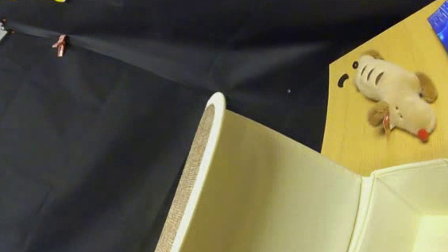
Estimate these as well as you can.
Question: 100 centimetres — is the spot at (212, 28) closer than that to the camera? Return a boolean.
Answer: True

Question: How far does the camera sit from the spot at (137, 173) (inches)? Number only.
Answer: 33.8

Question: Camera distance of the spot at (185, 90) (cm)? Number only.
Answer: 105.2

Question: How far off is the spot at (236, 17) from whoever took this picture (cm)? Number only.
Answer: 76.4

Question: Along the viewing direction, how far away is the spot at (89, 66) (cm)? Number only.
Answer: 99.9

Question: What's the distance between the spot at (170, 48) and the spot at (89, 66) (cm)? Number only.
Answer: 36.4

